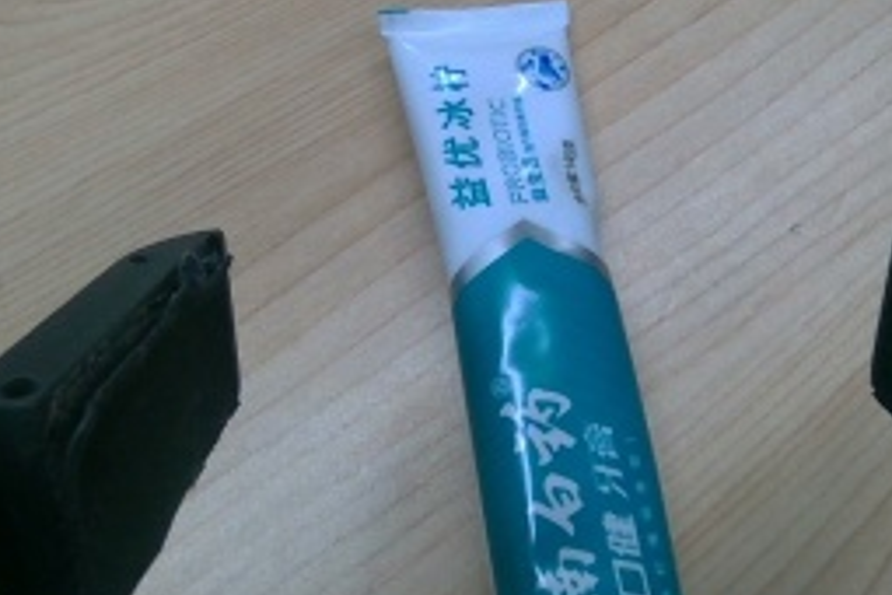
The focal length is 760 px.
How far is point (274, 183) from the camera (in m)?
0.184
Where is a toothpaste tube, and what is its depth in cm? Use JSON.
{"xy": [564, 460], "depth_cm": 13.2}
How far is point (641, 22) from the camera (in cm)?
19.1
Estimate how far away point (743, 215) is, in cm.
17.1
